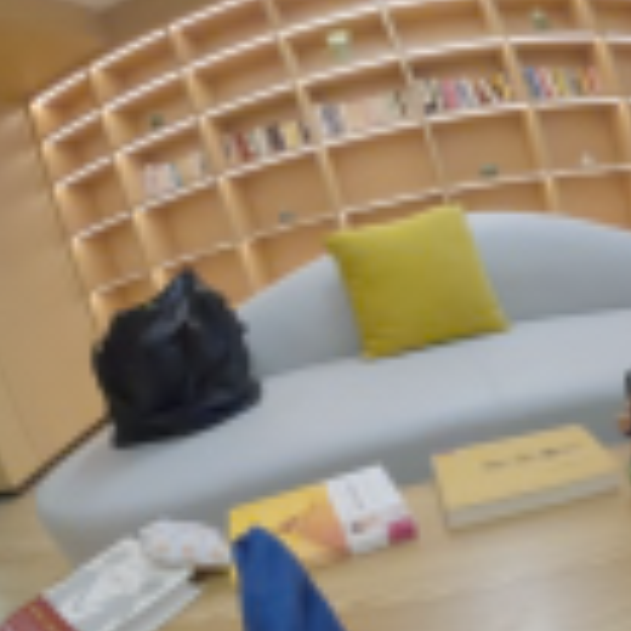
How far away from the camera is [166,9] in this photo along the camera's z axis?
2577 millimetres

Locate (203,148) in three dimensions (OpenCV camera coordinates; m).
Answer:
(-0.632, -1.020, 3.004)

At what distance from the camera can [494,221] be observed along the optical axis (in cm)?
153.9

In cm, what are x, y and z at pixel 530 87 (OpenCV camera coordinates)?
(117.0, -133.1, 255.7)

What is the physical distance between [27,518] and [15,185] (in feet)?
6.081

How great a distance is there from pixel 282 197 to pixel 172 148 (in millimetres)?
736

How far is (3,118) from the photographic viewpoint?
258.5 centimetres

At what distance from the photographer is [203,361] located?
1189mm

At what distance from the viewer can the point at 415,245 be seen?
142.8cm

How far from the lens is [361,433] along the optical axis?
95.8 centimetres

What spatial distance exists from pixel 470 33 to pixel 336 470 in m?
2.663

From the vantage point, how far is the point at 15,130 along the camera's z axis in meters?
2.678

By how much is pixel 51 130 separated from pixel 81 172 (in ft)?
1.249

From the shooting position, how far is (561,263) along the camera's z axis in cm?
143.0

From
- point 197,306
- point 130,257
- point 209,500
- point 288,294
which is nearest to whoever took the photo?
point 209,500

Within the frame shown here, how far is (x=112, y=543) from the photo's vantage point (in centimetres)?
94.7

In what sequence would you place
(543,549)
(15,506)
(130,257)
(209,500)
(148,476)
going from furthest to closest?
(130,257) → (15,506) → (148,476) → (209,500) → (543,549)

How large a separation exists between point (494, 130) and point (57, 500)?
106.90 inches

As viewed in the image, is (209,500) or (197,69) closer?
(209,500)

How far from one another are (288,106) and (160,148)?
798 millimetres

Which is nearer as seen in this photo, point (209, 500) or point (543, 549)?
point (543, 549)

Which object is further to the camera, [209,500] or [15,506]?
[15,506]

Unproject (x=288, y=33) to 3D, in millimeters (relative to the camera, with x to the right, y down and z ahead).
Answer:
(-114, -1576, 2594)
